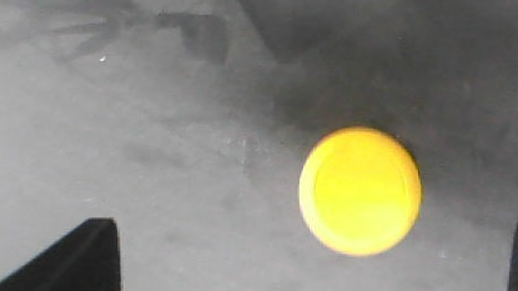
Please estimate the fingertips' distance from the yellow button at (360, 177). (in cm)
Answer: 7.9 centimetres
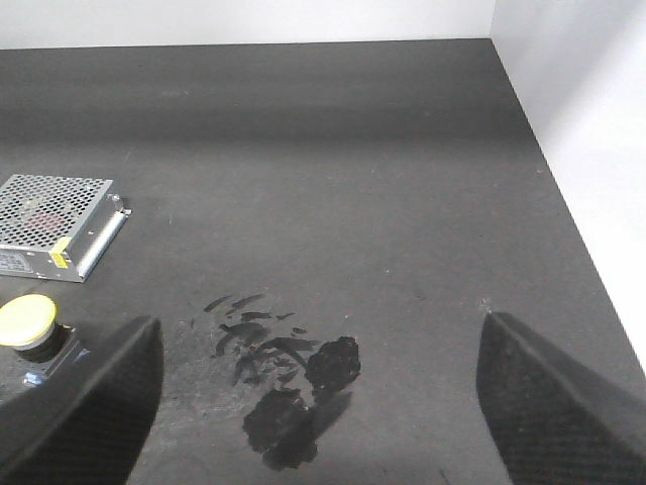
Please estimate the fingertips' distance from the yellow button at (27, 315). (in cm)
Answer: 27.9 centimetres
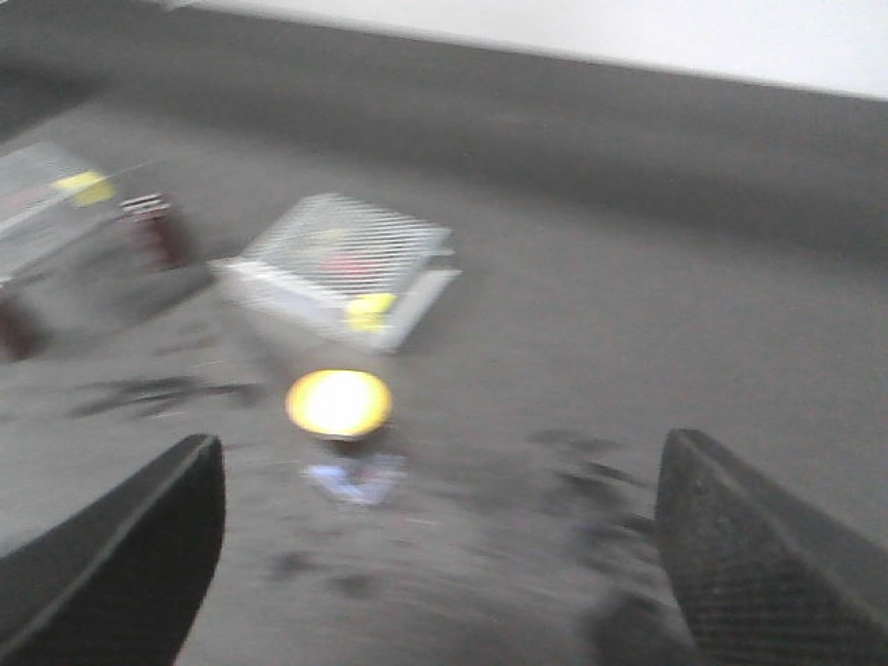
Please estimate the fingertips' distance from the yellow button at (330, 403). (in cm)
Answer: 23.1 centimetres
